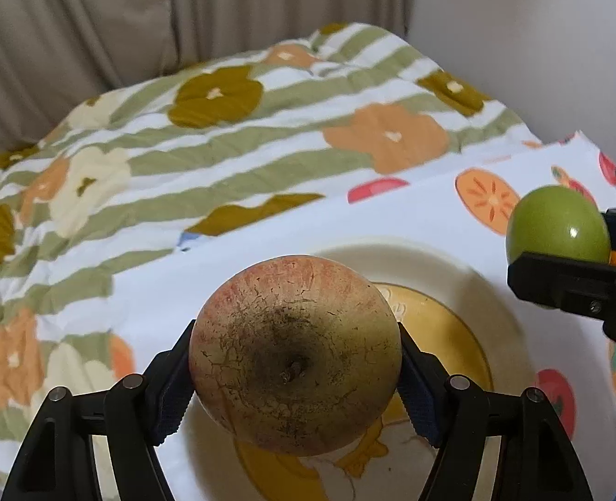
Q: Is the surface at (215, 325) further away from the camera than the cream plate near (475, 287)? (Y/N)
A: N
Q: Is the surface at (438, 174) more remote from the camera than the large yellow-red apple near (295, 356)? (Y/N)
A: Y
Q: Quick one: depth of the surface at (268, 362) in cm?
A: around 6.8 cm
